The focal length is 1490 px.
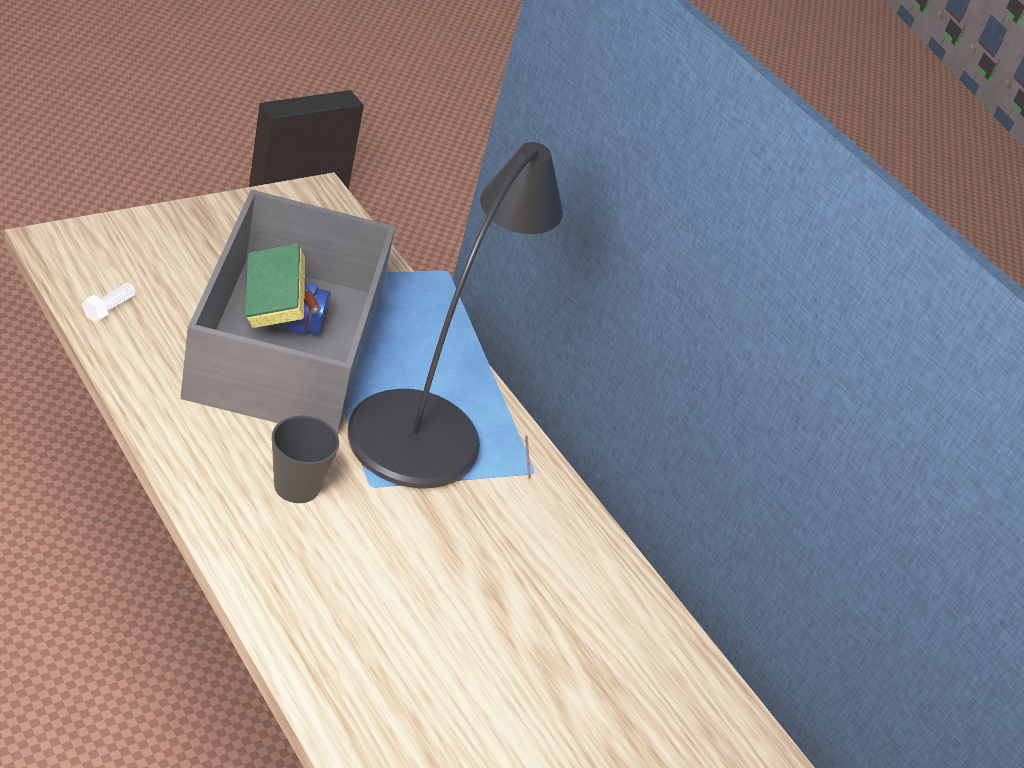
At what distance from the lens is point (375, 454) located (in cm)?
183.1

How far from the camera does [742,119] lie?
1.932 m

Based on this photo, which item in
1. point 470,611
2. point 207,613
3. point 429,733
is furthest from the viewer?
point 207,613

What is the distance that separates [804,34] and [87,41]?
229.5 cm

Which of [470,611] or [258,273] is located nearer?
[470,611]

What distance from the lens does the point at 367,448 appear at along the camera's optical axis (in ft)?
6.022

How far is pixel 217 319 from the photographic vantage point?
1.942 meters

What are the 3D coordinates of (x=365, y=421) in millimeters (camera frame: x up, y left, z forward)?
(-47, 184, 1869)

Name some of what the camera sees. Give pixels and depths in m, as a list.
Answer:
- battery (311, 300): 1.913 m
- cup (305, 448): 1.788 m

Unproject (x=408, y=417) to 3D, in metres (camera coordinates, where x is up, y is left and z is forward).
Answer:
(-0.043, 0.132, 1.892)

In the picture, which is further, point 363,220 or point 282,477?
point 363,220

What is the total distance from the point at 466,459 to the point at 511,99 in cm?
73.8

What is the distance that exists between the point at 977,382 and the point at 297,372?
80.1cm

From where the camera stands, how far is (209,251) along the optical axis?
2.074 metres

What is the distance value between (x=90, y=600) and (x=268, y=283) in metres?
0.976

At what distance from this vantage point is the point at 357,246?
2030mm

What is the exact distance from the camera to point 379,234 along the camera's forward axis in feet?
6.602

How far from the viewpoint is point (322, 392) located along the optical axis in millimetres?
1815
